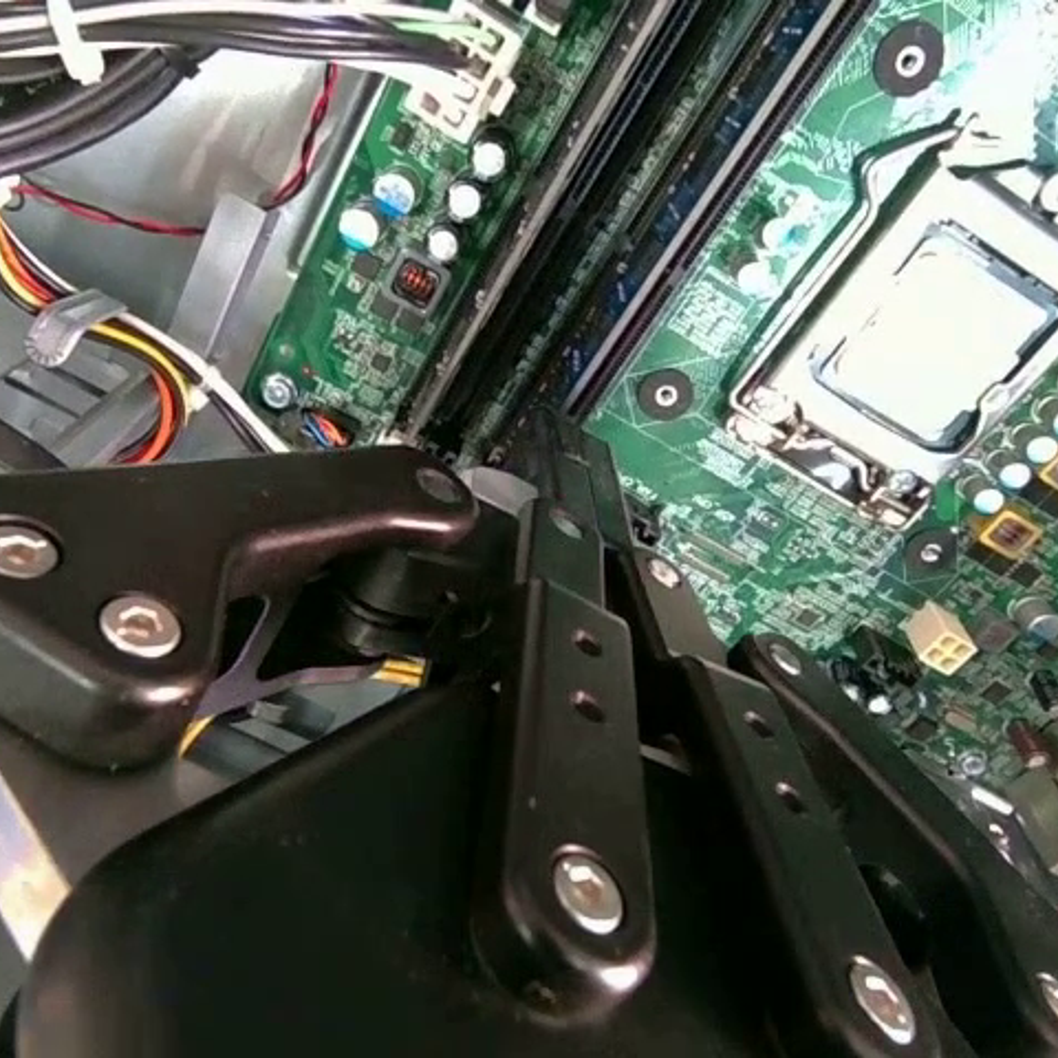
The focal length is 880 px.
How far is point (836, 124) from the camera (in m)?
0.160
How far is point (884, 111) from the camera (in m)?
0.158
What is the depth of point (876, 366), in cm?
17.7
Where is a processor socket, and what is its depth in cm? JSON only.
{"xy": [948, 292], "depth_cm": 16.9}
